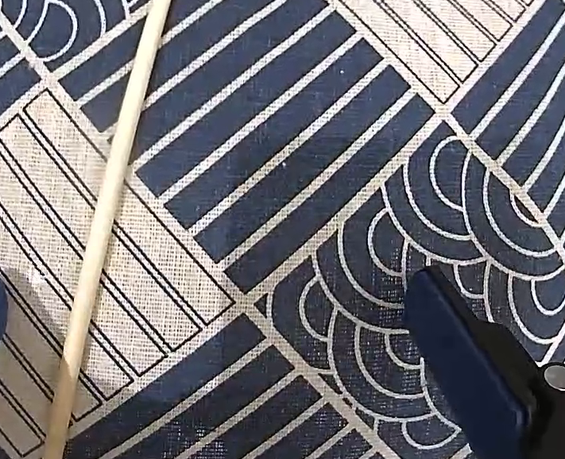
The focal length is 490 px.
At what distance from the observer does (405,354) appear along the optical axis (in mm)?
123

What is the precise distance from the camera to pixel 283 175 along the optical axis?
12.2cm

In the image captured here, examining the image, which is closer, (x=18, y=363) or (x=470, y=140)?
(x=18, y=363)

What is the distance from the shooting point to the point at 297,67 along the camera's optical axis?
124mm

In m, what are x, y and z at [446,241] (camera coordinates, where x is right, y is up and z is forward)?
(0.044, -0.004, 0.126)

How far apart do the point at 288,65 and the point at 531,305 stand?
97 mm

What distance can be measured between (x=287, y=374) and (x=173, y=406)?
0.094ft

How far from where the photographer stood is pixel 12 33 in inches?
4.46

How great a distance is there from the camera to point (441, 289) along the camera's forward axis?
106 millimetres

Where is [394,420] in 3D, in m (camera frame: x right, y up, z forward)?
(0.031, -0.051, 0.121)

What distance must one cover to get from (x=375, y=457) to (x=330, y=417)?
1.8 cm

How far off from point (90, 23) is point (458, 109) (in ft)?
0.346

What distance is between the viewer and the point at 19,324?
0.110 meters

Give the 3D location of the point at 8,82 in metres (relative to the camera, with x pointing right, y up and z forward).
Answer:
(-0.073, 0.038, 0.113)

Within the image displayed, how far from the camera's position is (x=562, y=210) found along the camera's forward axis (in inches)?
5.23

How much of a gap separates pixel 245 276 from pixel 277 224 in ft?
0.049

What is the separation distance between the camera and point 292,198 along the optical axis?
4.78 inches

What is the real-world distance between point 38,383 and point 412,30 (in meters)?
0.140

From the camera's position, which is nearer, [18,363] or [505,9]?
[18,363]

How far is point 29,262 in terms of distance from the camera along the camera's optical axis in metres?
0.111
